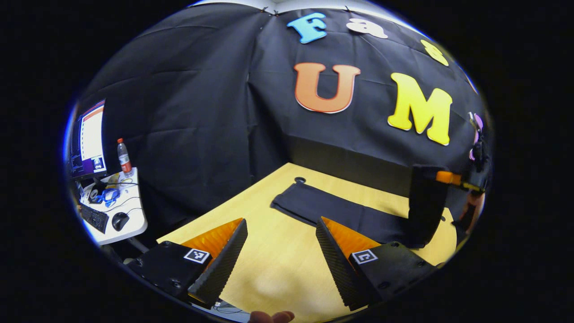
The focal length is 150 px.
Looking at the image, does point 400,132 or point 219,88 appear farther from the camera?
point 219,88

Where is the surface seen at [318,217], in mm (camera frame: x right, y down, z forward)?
(101, 183, 402)

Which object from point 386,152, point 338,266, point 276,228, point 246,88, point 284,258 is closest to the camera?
point 338,266

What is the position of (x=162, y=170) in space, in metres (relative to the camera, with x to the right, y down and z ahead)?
(-0.616, 0.036, 0.524)

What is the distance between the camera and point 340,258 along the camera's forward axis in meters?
0.071

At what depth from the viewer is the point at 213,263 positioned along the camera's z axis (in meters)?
0.061

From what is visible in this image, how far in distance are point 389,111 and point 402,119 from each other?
0.068 m

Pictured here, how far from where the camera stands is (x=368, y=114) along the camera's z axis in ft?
1.579

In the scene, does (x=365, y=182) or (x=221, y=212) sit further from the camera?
(x=365, y=182)

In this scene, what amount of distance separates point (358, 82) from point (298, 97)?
0.287 m

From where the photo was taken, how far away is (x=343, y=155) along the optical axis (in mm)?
594

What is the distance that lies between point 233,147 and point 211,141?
0.132m

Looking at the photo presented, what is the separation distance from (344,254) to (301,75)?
0.734 metres

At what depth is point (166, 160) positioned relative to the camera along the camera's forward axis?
527 mm

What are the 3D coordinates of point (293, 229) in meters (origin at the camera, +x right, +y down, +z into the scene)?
(0.022, 0.206, 0.363)

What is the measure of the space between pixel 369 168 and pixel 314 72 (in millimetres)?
551

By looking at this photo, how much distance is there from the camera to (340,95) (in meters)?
0.512

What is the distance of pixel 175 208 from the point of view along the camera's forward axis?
65.4 cm

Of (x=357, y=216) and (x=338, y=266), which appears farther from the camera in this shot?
(x=357, y=216)

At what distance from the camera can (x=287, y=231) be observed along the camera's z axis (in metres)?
0.356

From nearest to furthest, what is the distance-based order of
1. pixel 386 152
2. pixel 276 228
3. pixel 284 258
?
pixel 284 258 → pixel 276 228 → pixel 386 152

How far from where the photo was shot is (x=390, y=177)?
520 millimetres

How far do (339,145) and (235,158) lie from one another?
55.6 centimetres
